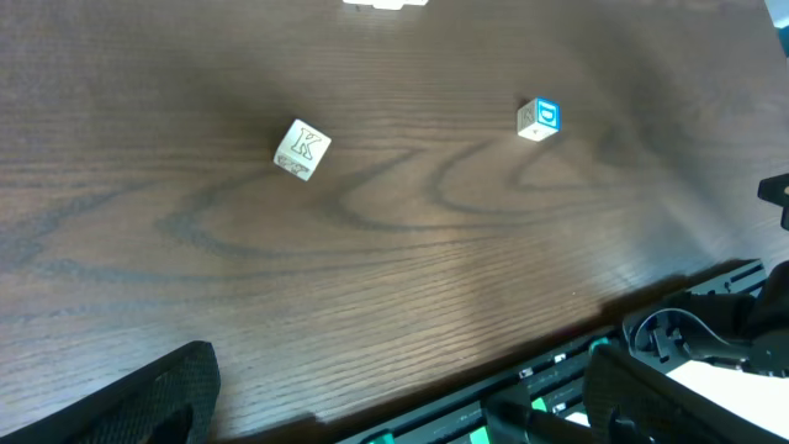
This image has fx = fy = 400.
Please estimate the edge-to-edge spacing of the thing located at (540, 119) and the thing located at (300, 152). 0.213 m
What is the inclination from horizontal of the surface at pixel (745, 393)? 1°
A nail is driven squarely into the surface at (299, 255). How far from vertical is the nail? 0°
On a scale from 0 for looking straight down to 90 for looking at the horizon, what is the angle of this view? 25°
